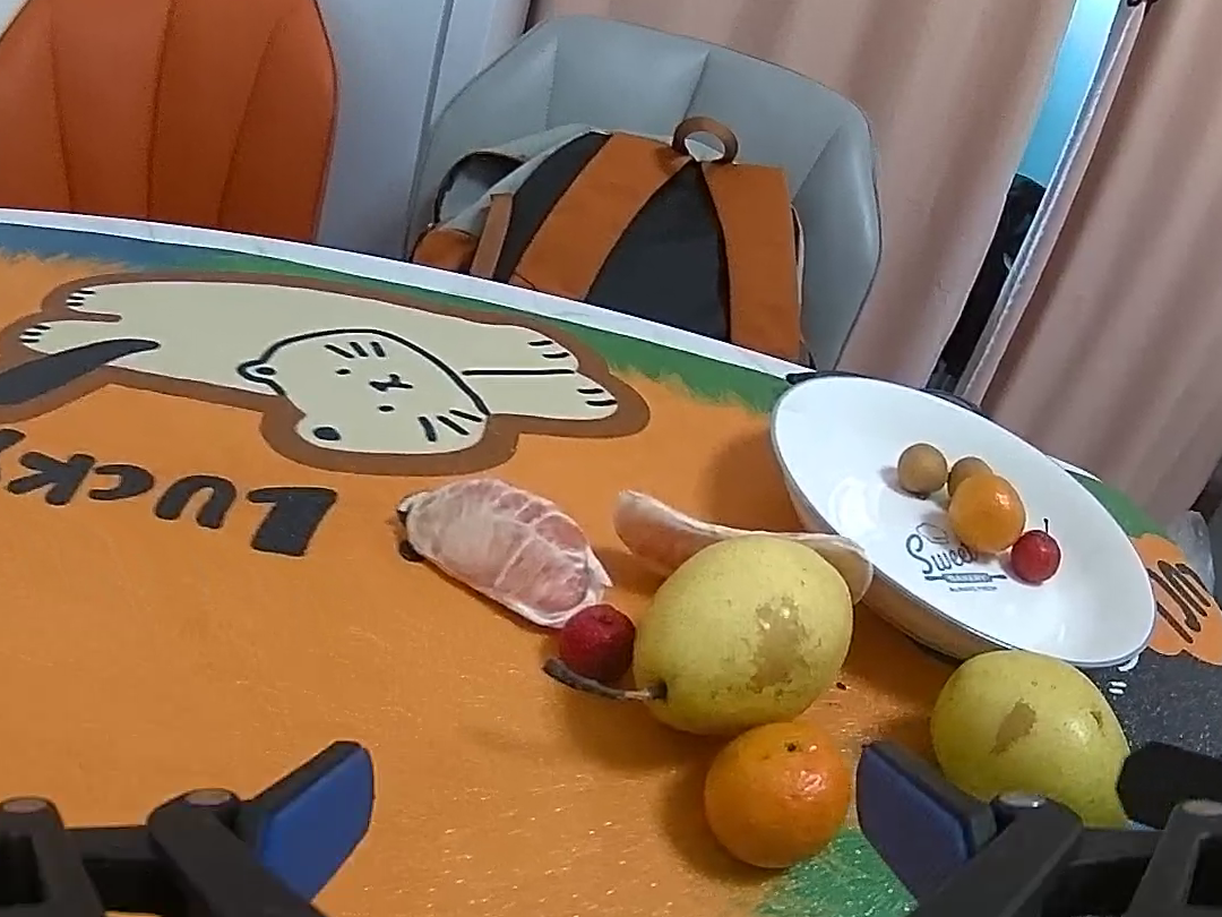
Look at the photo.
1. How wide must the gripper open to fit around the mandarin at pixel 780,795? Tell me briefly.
The mandarin at pixel 780,795 is roughly 4.4cm across.
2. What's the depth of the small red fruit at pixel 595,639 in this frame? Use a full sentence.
In camera coordinates, the small red fruit at pixel 595,639 has a depth of 26.9cm.
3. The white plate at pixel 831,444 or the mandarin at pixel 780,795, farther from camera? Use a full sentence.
Comparing the mandarin at pixel 780,795 and the white plate at pixel 831,444, the more distant object is the white plate.
